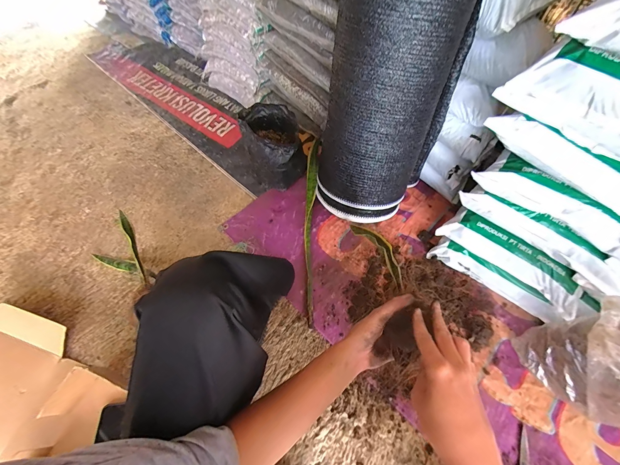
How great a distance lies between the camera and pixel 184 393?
1.014ft

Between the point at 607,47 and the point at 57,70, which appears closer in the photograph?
the point at 607,47

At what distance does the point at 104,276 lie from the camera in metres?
0.797

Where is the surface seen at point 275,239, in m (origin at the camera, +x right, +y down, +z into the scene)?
(-0.106, 0.021, 0.853)

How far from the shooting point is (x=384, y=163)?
0.669 meters

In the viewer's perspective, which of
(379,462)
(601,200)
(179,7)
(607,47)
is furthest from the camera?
(179,7)

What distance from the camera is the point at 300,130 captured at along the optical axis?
3.385 ft

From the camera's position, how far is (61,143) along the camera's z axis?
1.065 meters

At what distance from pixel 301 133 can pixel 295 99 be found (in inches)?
4.64

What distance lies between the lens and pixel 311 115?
3.185 ft

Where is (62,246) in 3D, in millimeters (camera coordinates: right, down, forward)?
(-754, 44, 853)

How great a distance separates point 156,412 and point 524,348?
2.561 feet

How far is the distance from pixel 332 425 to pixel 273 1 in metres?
1.092

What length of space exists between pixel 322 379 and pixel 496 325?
1.943 ft

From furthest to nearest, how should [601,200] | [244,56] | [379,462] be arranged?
1. [244,56]
2. [379,462]
3. [601,200]

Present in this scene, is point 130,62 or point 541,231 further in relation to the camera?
point 130,62

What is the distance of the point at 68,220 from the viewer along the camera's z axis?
0.902 metres

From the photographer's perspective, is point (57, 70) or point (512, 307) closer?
point (512, 307)

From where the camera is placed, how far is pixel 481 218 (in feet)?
2.312

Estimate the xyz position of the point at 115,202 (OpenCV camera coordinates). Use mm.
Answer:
(-643, -100, 923)

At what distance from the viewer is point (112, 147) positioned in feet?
3.468

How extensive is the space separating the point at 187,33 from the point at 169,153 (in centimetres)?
61.8

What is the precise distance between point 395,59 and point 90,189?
102.6 cm
